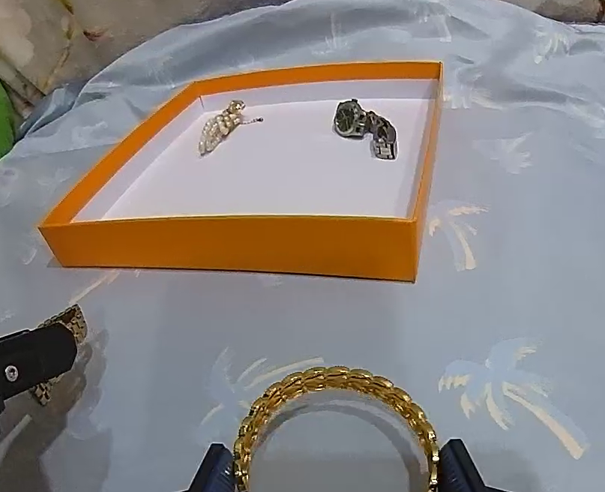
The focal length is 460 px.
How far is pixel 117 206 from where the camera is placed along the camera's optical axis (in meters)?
0.29

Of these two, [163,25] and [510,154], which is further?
[163,25]

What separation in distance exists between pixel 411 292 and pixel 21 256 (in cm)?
26.1

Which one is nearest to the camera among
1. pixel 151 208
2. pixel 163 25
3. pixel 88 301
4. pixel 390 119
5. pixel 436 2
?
pixel 88 301

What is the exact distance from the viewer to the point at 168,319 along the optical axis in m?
0.20

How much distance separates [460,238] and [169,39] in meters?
0.39

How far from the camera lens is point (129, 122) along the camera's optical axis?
1.353ft

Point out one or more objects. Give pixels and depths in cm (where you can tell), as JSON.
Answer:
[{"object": "silver watch", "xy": [366, 127], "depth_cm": 29.7}, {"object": "pearl brooch", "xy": [221, 129], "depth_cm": 34.4}, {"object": "orange tray", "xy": [229, 245], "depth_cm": 20.4}, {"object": "gold bangle", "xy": [338, 474]}]

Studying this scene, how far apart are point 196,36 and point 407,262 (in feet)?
1.16

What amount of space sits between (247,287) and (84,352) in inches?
3.25

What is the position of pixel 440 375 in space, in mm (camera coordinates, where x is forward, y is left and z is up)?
(150, -48, -44)

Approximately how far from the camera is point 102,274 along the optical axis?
0.24m

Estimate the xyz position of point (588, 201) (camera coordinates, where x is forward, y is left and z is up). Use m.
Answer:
(0.214, -0.150, 0.031)

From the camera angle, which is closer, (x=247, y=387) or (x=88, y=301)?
(x=247, y=387)

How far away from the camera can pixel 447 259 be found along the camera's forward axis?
197mm

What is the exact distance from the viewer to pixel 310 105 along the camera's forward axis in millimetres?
358

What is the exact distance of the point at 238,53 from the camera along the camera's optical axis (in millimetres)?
413

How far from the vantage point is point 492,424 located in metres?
0.13
